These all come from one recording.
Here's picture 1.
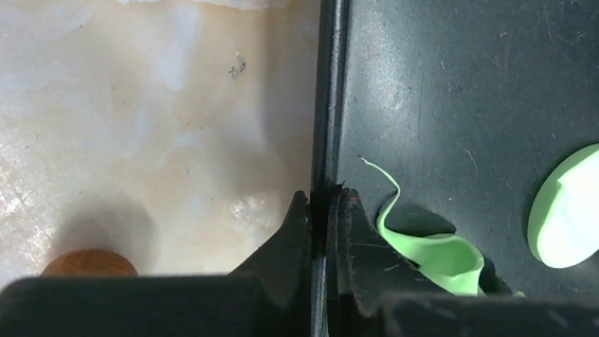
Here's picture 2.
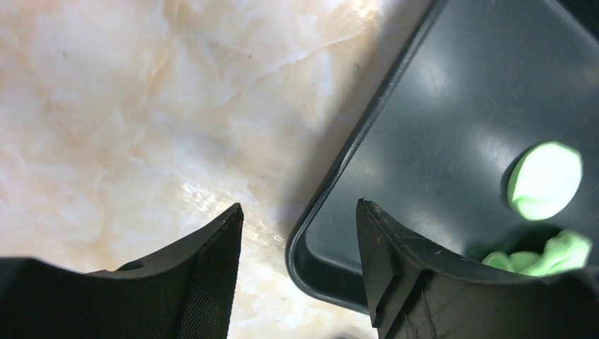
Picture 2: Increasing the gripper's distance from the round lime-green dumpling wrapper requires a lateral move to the left.
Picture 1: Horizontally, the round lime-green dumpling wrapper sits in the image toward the right.
